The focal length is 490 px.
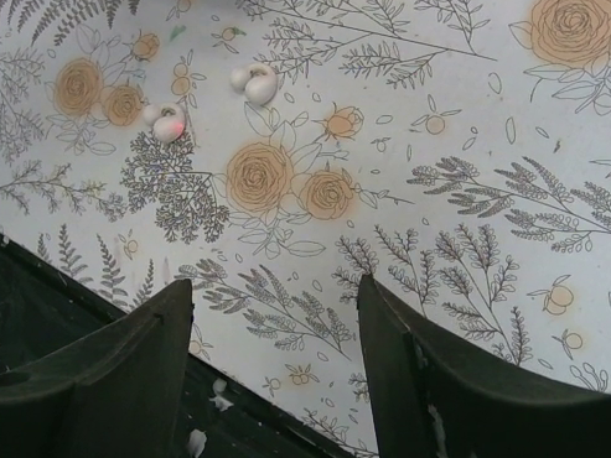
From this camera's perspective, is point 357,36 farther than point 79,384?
Yes

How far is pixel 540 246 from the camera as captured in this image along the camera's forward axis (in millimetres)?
229

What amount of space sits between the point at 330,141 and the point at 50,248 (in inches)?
7.78

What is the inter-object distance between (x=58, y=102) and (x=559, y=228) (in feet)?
1.012

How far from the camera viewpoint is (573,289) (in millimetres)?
224

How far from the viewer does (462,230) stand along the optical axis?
239 millimetres

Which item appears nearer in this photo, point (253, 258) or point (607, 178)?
point (607, 178)

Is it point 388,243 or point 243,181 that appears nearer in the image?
point 388,243

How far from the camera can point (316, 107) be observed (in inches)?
10.43

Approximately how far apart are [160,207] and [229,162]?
0.052m

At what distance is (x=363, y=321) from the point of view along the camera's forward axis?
14.5 centimetres

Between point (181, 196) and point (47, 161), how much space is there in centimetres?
10.8

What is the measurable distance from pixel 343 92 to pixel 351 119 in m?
0.016

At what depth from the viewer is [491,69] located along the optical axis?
0.240 metres

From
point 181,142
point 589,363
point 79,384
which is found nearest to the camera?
point 79,384

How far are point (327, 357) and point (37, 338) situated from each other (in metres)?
0.198

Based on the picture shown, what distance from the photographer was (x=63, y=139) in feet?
1.033

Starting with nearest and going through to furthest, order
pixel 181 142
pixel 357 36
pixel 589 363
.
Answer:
pixel 589 363 → pixel 357 36 → pixel 181 142

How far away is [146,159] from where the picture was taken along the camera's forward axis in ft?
0.966

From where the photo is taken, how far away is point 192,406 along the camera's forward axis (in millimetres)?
277

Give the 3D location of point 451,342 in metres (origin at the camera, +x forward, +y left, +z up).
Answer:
(0.097, -0.028, -0.022)

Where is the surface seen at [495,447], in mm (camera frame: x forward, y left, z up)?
(57, -22, -25)

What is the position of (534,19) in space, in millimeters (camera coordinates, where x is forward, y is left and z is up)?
(236, -109, 100)
